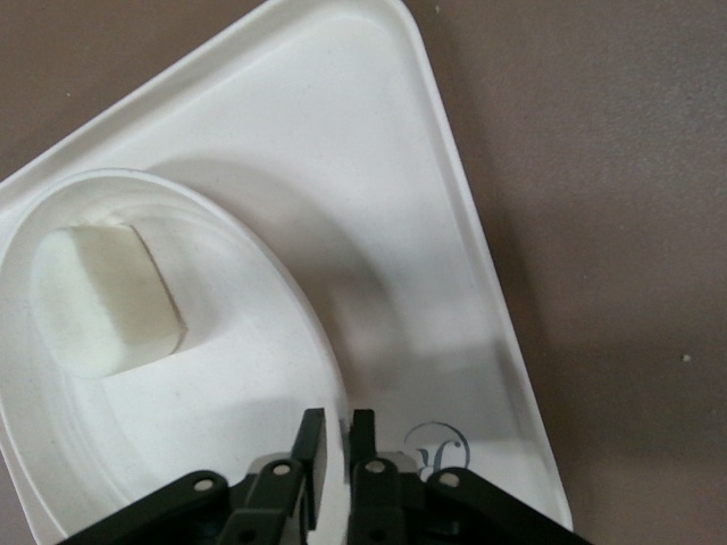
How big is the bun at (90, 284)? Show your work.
Actual size ~ 6.0 cm
Edges: (62, 228), (132, 368)
Size in the image = sqrt((132 - 62)**2 + (368 - 228)**2) = 157 px
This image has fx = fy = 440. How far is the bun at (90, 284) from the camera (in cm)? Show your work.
Distance from the camera = focal length * actual size / size in the image = 440 * 6.0 / 157 = 16.8 cm
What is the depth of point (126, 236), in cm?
18.5
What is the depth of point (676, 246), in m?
0.125
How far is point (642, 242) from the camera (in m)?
0.128
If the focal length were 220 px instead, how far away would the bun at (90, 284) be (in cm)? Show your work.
Distance from the camera = focal length * actual size / size in the image = 220 * 6.0 / 157 = 8.4 cm
